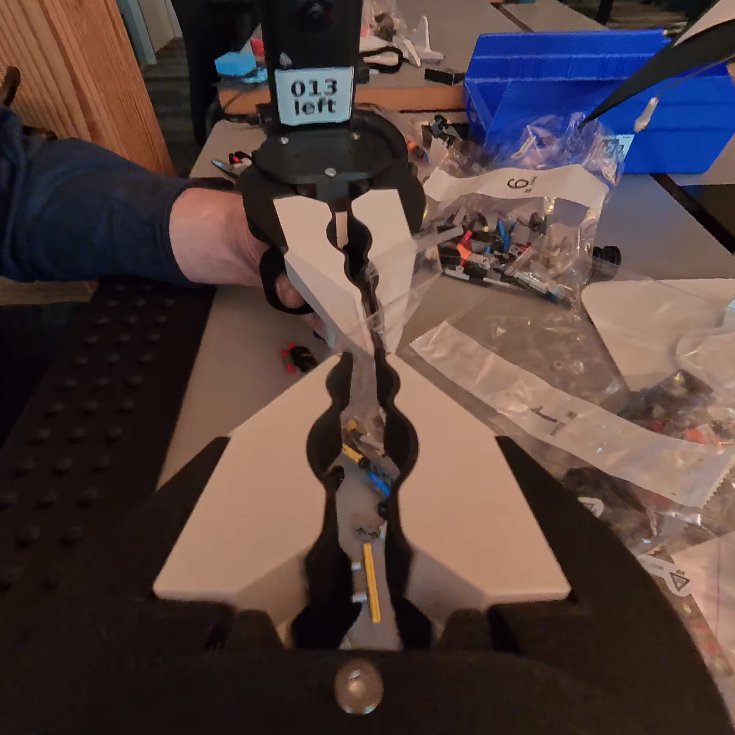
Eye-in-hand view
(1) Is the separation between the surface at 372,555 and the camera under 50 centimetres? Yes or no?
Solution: yes
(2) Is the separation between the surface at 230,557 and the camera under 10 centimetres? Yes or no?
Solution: yes
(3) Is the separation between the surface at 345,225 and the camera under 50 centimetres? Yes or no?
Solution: yes
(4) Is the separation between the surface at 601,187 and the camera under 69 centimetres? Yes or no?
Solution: yes
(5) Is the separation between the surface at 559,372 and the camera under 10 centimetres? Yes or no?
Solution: no
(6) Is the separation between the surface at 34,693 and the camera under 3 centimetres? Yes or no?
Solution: no
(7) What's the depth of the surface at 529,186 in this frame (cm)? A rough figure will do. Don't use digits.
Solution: forty-one centimetres
